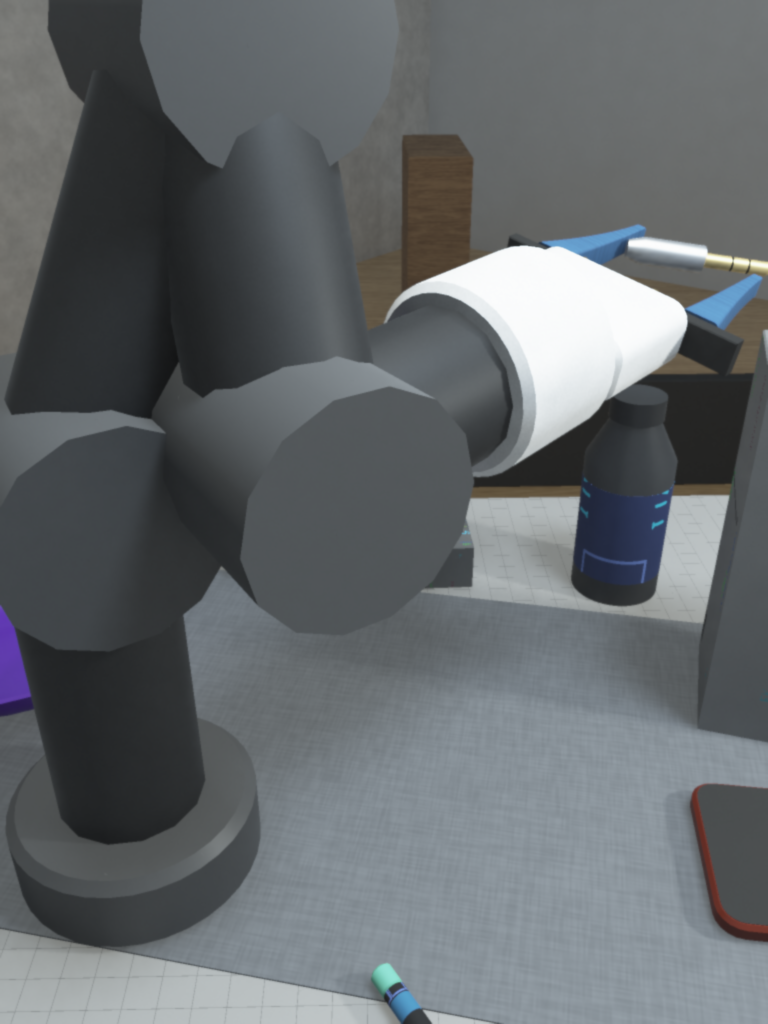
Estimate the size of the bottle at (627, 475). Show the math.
True size ≈ 12.7 cm
Edge pixels: (607, 604), (642, 385)
Size in the image = √((642 - 607)² + (604 - 385)²) = 222 px
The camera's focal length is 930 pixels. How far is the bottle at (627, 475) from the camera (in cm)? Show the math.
Distance from the camera = focal length × true size / size in the image = 930 × 12.7 / 222 = 53.2 cm
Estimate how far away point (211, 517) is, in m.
0.247
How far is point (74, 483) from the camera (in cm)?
25.9
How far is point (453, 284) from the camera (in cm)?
30.4
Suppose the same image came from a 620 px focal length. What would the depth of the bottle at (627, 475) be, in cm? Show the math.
Distance from the camera = focal length × true size / size in the image = 620 × 12.7 / 222 = 35.5 cm
